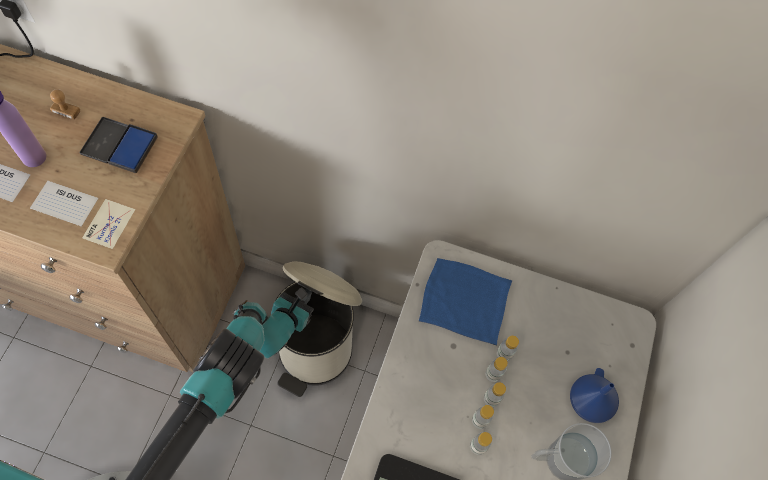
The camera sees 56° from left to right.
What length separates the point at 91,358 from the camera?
243.7 centimetres

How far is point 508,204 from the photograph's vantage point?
5.567 feet

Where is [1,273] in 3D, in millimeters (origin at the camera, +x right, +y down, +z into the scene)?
(-1061, 93, 2018)

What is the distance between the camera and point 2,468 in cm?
149.9

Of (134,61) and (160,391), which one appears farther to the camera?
(160,391)

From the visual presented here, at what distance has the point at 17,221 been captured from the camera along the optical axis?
1604mm

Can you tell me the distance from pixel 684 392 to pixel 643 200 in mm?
416

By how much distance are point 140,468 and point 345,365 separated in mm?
1158

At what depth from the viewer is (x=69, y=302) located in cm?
204.6

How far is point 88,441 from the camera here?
232.2 cm

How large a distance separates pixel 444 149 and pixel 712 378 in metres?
0.712

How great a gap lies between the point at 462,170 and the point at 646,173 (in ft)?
1.310

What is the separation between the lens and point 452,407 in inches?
66.58

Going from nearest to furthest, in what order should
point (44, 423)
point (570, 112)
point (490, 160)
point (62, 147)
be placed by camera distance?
point (570, 112) → point (490, 160) → point (62, 147) → point (44, 423)

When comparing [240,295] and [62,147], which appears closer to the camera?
[62,147]

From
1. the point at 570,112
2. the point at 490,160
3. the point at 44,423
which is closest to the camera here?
the point at 570,112

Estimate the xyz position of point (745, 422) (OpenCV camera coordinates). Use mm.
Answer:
(608, 307, 1222)

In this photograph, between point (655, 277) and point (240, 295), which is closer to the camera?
point (655, 277)

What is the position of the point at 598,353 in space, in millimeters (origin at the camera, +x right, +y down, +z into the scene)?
(522, 276, 1768)

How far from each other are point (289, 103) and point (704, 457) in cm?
111.1

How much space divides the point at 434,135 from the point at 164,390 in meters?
1.391

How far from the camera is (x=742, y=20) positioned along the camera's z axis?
1052 mm

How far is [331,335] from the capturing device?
249.1 centimetres
